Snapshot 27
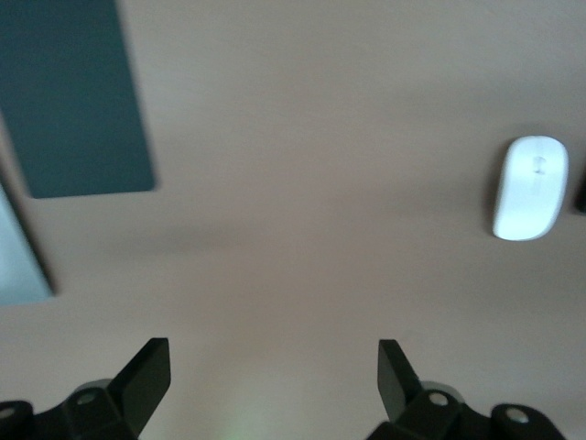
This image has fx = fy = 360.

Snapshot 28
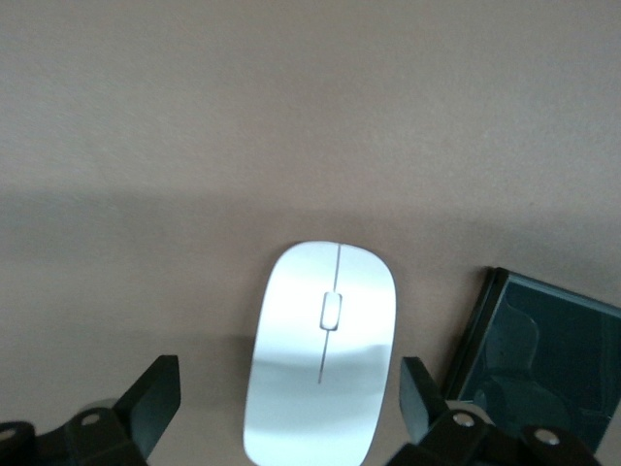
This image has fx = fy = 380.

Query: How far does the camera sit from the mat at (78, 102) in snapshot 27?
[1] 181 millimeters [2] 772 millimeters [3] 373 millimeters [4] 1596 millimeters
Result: 3
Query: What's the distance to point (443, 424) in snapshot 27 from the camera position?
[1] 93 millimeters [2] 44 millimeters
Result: 1
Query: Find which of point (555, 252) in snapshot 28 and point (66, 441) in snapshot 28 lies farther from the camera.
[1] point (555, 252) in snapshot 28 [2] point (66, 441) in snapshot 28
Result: 1
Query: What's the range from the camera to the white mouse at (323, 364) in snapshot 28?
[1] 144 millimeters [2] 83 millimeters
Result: 1
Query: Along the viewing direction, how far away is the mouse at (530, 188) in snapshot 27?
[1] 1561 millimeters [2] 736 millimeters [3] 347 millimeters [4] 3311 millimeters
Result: 3
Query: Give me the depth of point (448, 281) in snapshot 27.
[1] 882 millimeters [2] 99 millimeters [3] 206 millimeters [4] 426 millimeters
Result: 4
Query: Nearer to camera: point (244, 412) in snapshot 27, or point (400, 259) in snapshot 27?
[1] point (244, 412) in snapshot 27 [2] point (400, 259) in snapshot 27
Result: 2
